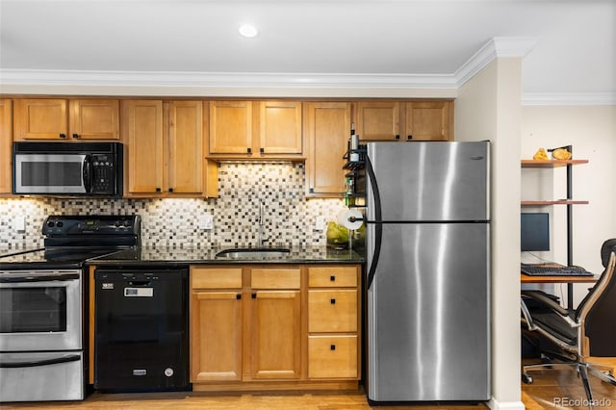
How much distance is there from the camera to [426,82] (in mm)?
2869

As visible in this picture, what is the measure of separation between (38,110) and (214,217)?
5.32 ft

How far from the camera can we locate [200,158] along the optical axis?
2908 mm

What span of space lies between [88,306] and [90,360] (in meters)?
0.38

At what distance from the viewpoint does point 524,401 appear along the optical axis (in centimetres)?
246

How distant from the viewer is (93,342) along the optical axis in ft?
8.08

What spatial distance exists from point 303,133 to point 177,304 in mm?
1628

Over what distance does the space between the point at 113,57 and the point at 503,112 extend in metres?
2.69

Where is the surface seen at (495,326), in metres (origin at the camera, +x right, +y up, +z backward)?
(1.23, -0.80, -2.33)

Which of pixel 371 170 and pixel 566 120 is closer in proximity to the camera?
pixel 371 170

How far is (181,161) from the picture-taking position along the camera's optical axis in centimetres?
290

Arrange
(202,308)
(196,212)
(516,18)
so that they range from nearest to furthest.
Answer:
(516,18)
(202,308)
(196,212)

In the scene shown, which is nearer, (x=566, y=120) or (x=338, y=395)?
(x=338, y=395)

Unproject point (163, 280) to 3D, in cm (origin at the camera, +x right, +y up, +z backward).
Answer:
(-101, -53, -247)

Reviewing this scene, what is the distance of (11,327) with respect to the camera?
7.83 feet

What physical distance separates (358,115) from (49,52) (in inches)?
89.7

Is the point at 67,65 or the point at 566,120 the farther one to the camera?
the point at 566,120

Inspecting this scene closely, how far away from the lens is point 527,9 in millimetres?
1909

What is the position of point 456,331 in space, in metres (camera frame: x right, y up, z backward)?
(0.97, -0.83, -2.32)

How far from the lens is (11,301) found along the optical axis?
94.0 inches

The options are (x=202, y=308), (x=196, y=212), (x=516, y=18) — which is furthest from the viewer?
(x=196, y=212)

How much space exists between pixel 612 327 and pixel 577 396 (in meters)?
0.62

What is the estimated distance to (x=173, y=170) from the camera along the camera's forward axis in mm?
2904
